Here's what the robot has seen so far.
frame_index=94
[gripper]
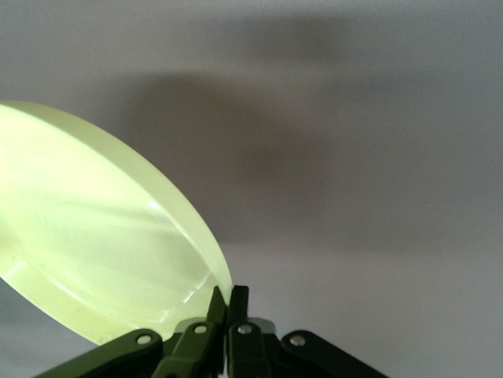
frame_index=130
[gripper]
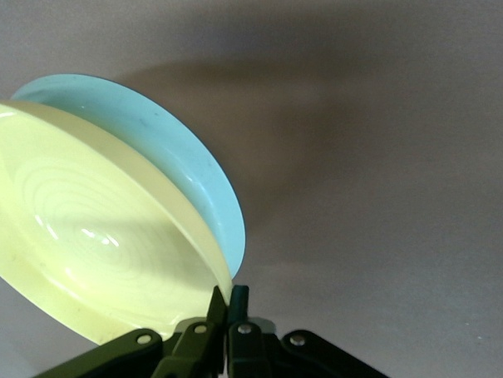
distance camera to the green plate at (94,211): 0.17 metres
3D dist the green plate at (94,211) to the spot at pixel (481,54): 0.19 metres
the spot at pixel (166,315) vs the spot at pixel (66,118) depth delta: 0.08 metres
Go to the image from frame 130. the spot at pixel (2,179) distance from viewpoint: 0.17 metres
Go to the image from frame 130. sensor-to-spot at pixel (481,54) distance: 0.12 metres
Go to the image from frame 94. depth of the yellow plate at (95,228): 0.18 metres
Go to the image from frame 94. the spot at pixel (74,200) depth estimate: 0.17 metres
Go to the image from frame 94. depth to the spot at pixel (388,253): 0.35 metres
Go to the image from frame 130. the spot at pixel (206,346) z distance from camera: 0.11 metres
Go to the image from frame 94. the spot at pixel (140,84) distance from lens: 0.29 metres
